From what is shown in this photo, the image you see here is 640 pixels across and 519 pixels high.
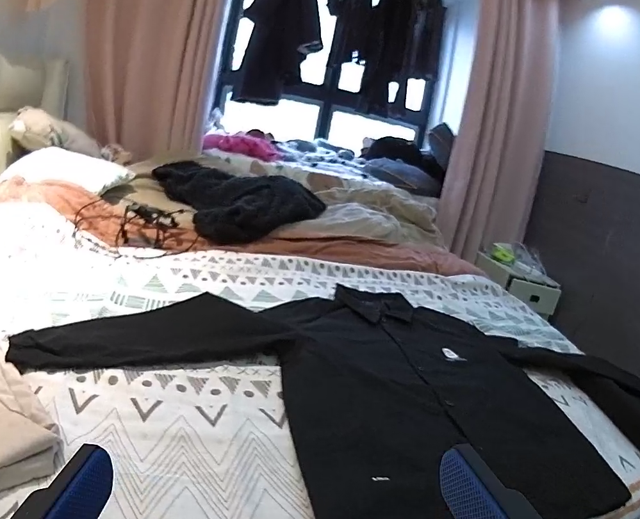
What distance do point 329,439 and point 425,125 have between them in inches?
113.11

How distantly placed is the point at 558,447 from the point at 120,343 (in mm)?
684

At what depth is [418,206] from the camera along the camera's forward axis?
1.63 metres

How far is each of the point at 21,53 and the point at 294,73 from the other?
4.875ft

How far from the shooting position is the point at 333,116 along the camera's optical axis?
108.04 inches

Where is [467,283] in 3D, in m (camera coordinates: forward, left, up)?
(1.211, -0.478, -0.064)

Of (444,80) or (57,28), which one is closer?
(57,28)

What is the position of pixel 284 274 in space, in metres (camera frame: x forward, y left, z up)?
(0.977, 0.087, -0.036)

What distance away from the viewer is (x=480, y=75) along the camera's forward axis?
5.894ft

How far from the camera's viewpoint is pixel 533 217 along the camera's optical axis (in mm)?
2160

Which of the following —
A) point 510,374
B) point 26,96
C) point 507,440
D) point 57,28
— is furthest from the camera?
point 57,28

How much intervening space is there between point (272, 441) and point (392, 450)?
0.14 meters

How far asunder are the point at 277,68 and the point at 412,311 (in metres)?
1.69

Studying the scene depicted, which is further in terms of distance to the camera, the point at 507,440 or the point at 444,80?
the point at 444,80

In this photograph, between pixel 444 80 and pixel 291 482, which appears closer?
pixel 291 482

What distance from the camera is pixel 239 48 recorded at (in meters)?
2.39

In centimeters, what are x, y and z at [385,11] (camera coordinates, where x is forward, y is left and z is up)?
(208.7, -44.2, 156.0)

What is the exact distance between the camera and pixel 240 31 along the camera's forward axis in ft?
7.75

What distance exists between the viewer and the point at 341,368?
1.852 feet

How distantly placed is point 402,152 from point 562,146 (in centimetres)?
101.4

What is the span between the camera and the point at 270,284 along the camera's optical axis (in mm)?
913

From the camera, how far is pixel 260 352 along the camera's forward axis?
0.59 m

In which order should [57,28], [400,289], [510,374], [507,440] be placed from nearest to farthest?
[507,440], [510,374], [400,289], [57,28]
